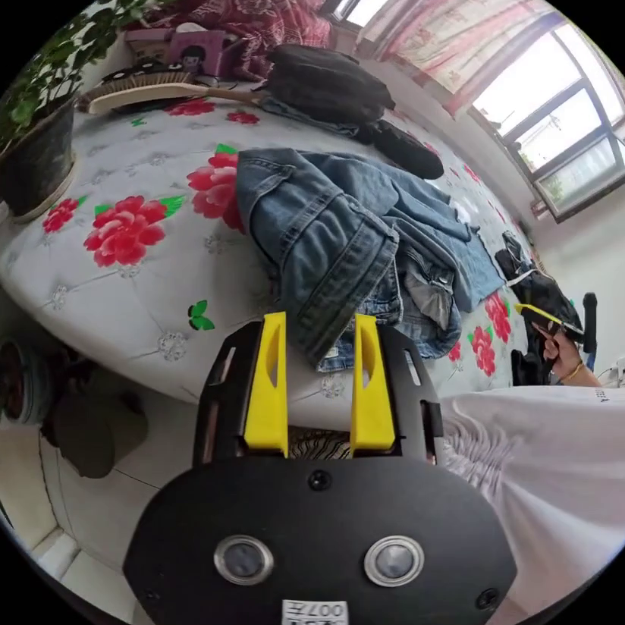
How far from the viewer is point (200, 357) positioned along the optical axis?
24.6 cm

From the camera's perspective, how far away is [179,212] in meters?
0.295

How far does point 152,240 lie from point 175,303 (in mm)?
118

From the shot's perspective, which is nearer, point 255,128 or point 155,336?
point 155,336

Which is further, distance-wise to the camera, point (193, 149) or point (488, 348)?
point (488, 348)

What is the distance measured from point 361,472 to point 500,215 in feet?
6.738

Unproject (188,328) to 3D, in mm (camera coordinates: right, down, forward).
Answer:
(-161, 20, 251)

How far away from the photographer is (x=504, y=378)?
494mm

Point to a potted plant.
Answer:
[29, 119]

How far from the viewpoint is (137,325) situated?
0.737 feet

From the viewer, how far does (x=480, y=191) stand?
1155 millimetres

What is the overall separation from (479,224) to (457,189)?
0.814 feet

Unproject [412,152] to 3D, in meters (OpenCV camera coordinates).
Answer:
(0.369, -0.611, 0.618)

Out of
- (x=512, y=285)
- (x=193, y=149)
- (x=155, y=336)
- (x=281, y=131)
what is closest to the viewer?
(x=155, y=336)

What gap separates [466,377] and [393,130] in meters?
0.890

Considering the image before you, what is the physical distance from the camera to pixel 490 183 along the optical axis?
1472mm

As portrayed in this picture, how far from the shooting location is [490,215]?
1.025m

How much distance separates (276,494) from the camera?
0.042 meters
